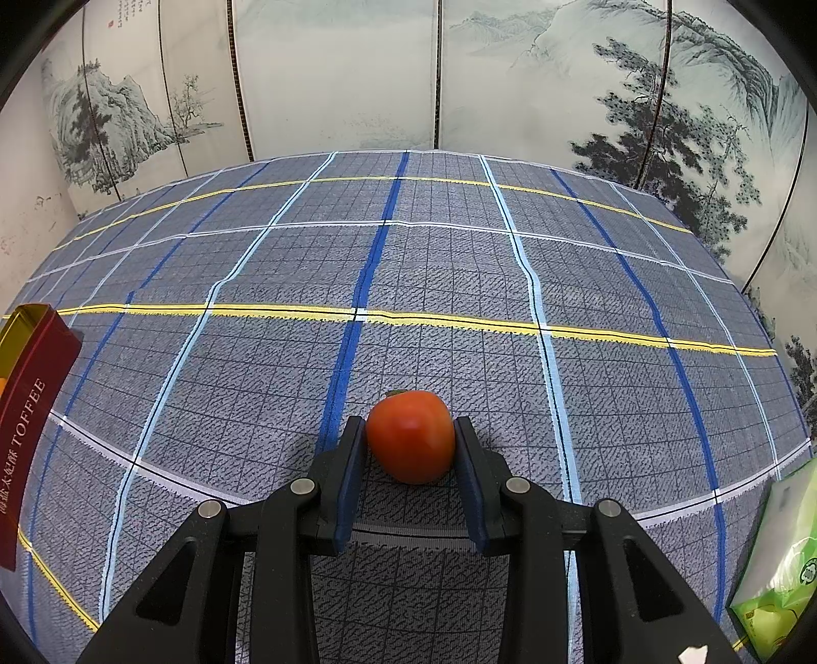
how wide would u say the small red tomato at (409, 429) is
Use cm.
3.0cm.
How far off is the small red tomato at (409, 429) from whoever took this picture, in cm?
9.9cm.
